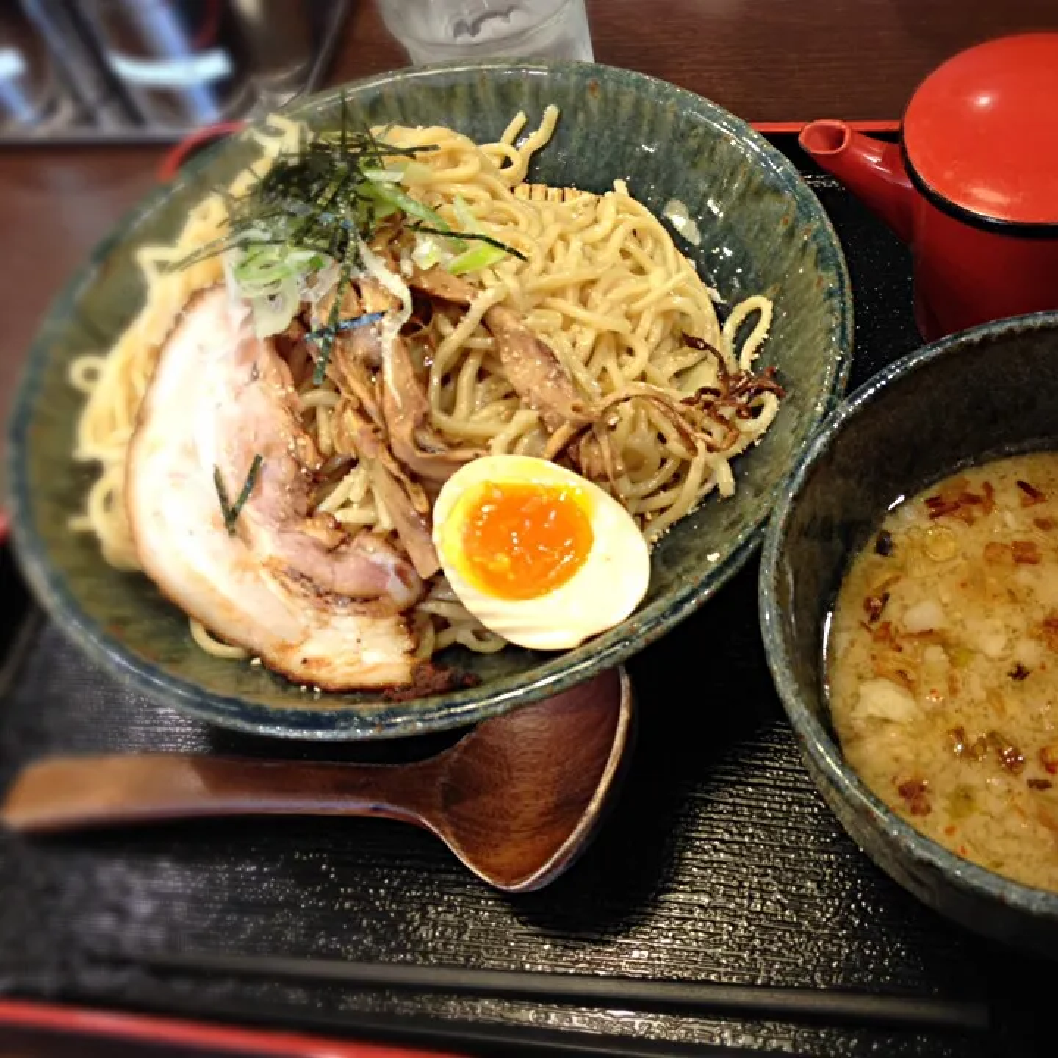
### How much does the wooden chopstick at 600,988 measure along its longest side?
0.211 m

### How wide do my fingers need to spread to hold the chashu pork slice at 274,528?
0.054 m

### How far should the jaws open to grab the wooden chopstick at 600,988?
0.007 m

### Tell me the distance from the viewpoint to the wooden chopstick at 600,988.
0.345 m

